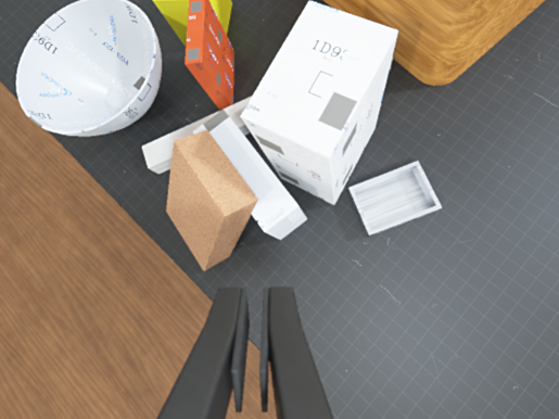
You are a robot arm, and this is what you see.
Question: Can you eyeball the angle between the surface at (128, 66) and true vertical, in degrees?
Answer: 44

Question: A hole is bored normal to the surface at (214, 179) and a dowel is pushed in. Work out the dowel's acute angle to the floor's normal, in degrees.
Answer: 34

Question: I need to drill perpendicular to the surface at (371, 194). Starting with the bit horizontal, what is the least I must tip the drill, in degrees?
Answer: 90

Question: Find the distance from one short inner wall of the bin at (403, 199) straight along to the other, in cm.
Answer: 6

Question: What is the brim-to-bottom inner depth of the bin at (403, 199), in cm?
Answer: 2

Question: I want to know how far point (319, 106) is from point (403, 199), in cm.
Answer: 17

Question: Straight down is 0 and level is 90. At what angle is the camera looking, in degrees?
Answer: 14

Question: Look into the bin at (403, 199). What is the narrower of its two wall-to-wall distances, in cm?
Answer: 4

